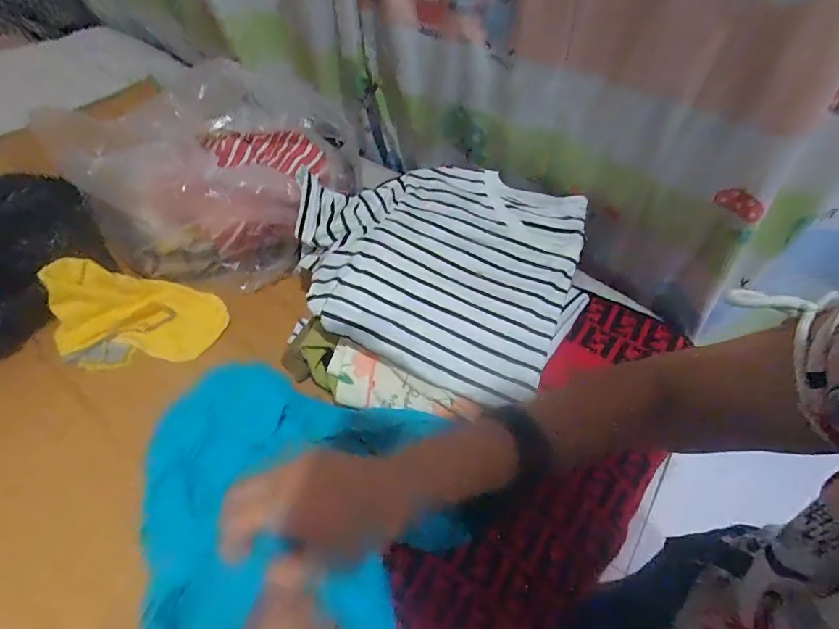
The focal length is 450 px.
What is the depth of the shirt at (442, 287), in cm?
52.5
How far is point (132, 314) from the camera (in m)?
0.48
